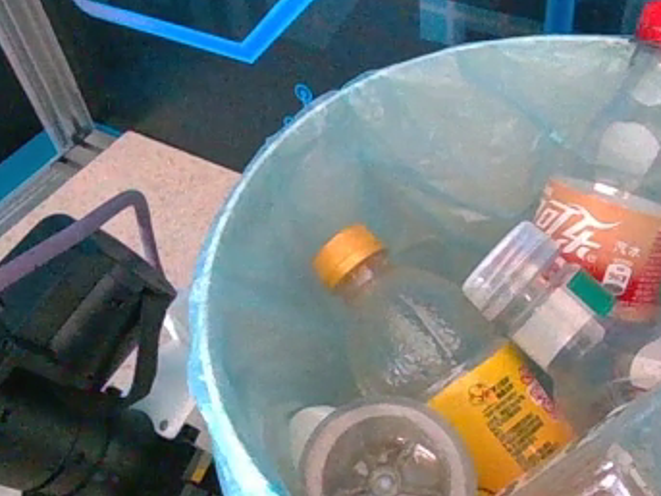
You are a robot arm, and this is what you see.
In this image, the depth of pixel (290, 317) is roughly 0.32 metres.
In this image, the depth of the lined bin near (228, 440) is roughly 0.22 metres.
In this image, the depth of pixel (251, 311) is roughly 0.29 metres.
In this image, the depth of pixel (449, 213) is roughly 0.37 metres.
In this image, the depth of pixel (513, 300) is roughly 0.29 metres.
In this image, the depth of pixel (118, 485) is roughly 0.38 metres.
